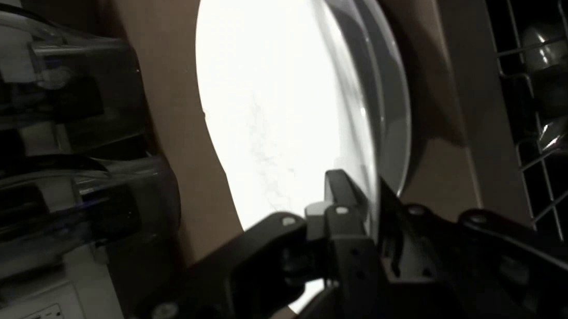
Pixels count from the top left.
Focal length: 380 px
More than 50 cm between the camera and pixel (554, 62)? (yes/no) no
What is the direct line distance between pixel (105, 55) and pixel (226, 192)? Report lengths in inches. 11.1 in
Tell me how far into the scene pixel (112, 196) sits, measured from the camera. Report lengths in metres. 0.510 m
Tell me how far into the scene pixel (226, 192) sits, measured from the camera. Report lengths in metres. 0.417 m
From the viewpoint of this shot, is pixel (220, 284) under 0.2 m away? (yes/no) yes
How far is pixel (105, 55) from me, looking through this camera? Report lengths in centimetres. 52.9 cm
